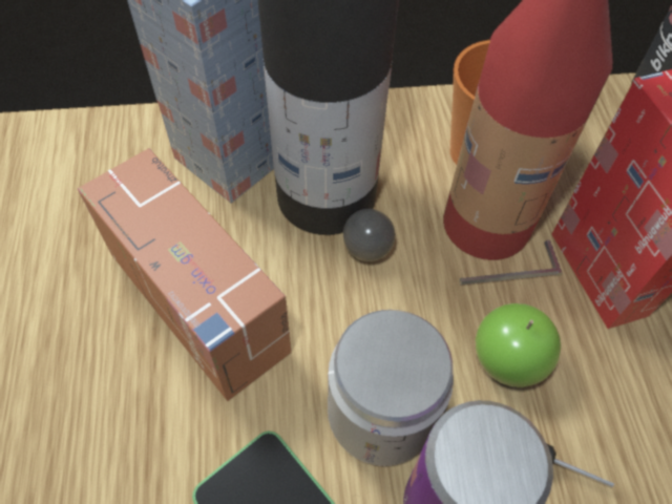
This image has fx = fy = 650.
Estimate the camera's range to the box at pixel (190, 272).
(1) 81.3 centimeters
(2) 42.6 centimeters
2
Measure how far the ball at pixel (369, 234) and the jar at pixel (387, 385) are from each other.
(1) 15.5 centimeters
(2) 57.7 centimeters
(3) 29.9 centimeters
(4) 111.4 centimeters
1
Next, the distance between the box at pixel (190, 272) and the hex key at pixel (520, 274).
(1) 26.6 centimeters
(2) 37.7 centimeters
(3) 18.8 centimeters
1
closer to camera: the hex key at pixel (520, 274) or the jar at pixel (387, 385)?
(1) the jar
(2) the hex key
1
